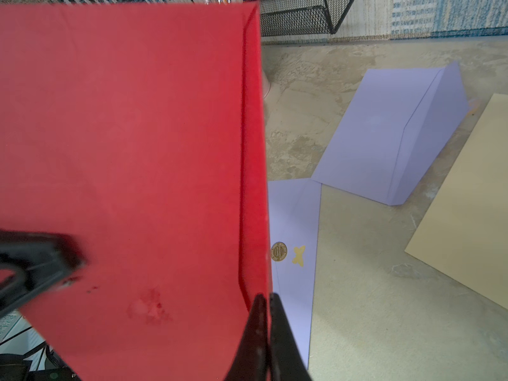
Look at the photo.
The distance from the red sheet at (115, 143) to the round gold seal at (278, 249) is 251 mm.
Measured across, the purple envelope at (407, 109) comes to 149 mm.
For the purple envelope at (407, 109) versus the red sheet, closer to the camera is the red sheet.
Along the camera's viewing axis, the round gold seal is 300 mm out.
